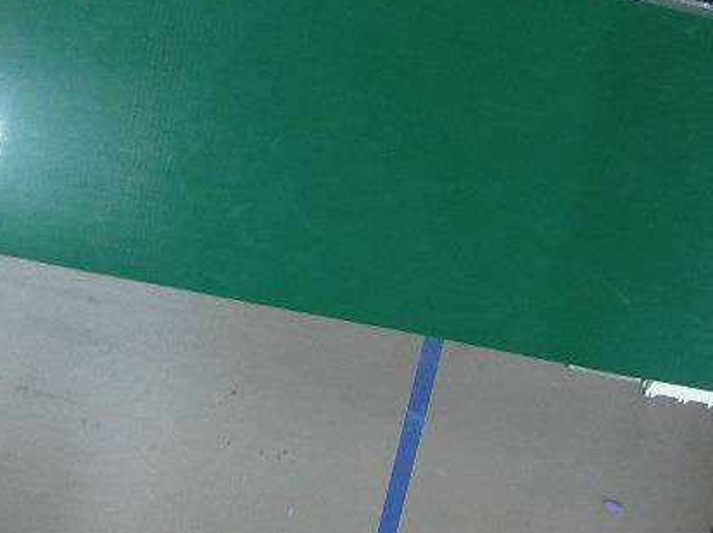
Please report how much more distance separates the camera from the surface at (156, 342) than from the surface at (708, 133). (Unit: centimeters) 8.8
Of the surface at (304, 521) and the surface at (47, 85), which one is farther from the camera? surface at (304, 521)
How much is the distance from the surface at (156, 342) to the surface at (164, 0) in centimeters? 16.9
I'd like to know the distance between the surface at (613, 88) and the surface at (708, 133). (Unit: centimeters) 4.3
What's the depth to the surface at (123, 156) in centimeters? 31.3
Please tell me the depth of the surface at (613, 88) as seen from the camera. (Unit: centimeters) 30.8
